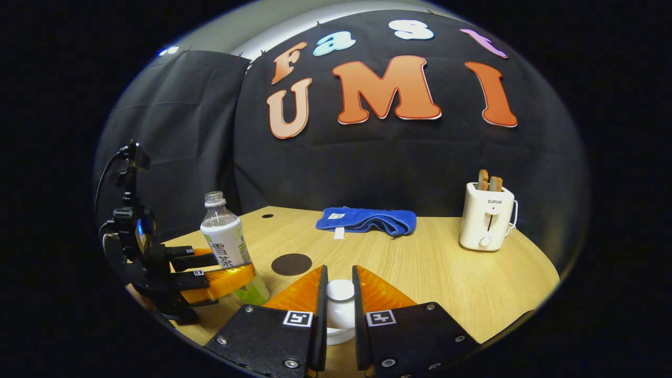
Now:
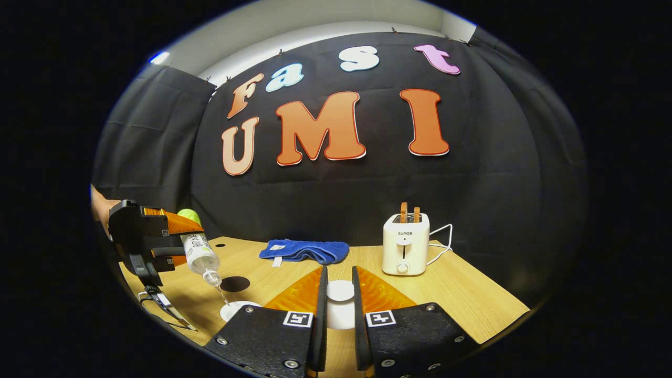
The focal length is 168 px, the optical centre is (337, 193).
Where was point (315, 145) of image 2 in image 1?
[383, 103]
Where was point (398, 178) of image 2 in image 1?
[473, 145]
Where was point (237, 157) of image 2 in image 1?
[288, 119]
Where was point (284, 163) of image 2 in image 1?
[347, 122]
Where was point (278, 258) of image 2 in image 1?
[340, 229]
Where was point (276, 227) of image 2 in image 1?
[335, 192]
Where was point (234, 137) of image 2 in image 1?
[282, 100]
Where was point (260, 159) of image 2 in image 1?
[316, 119]
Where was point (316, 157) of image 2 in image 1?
[385, 116]
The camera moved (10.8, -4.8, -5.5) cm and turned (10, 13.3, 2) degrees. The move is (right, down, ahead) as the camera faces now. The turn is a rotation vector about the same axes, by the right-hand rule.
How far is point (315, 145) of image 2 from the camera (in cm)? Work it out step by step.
In image 1: (383, 103)
Lens distortion: too large to triangulate
Depth by eye ≈ 60.2 cm
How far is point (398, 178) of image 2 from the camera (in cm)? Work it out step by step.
In image 1: (473, 145)
Lens distortion: too large to triangulate
Depth by eye ≈ 52.6 cm
